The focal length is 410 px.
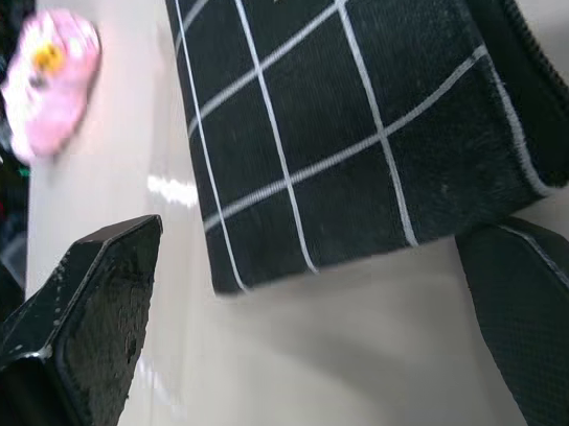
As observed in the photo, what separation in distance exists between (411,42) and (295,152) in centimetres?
4.2

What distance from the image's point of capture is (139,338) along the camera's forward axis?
86 mm

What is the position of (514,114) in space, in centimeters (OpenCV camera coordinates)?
(3.8, -1.7, 7.1)

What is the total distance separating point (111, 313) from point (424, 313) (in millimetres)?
69

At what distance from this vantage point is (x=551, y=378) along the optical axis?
6.6 cm

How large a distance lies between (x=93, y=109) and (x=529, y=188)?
35.3 centimetres

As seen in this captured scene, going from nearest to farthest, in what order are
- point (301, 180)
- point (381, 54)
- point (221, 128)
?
1. point (381, 54)
2. point (301, 180)
3. point (221, 128)

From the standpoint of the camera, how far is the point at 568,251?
0.069 m

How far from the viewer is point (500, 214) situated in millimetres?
75

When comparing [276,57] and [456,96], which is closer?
[456,96]

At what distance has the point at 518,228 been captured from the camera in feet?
0.243

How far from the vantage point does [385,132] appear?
0.091 metres

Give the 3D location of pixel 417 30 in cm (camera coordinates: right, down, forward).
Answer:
(2.7, -3.6, 8.3)

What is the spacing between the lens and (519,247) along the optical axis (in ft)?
0.235

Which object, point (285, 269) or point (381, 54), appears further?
point (285, 269)

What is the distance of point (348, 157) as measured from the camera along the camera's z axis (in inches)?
3.94

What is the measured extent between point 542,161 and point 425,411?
0.209 feet

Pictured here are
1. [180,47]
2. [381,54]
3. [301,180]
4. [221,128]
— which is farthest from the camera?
[180,47]

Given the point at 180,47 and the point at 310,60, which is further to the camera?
the point at 180,47

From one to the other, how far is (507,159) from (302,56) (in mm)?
61

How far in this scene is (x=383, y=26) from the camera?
0.090 metres

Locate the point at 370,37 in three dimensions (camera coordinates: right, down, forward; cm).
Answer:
(1.9, -3.9, 9.3)

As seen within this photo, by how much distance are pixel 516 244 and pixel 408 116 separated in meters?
0.032
